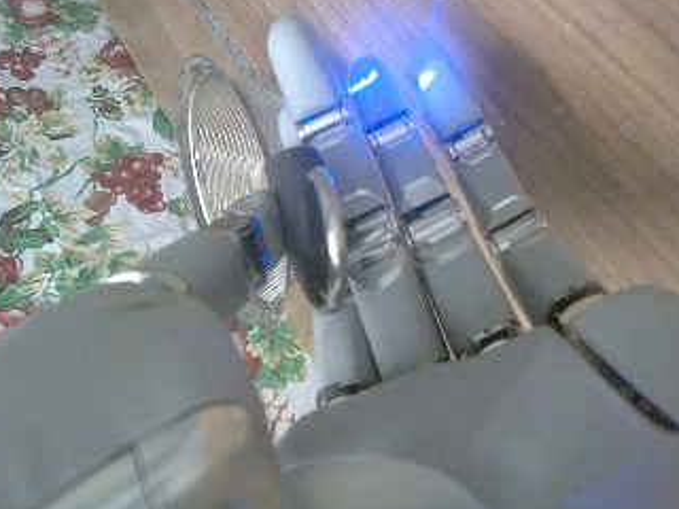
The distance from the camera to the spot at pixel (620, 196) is 160 millimeters.
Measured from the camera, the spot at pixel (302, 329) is 533 millimeters away.
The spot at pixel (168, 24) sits 523 millimeters from the camera.
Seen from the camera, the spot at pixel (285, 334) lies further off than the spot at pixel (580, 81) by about 412 millimeters.
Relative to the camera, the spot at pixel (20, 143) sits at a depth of 645 millimeters.
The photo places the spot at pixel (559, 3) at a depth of 153 millimeters.
